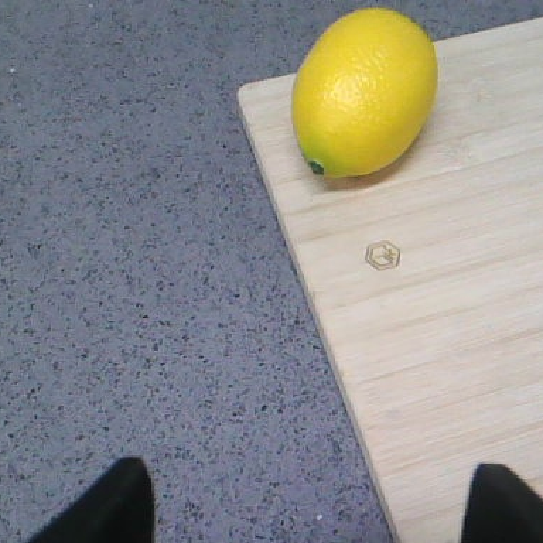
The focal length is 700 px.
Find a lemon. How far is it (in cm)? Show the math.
Location: (366, 78)
Edge pixels: (304, 62), (420, 127)
Size in the image = sqrt((420 - 304)**2 + (127 - 62)**2) = 133 px
True size ~ 6.3 cm
Distance from the camera = focal length * true size / size in the image = 700 * 6.3 / 133 = 33.2 cm
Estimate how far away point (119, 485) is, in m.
0.100
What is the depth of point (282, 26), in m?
0.459
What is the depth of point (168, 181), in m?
0.390
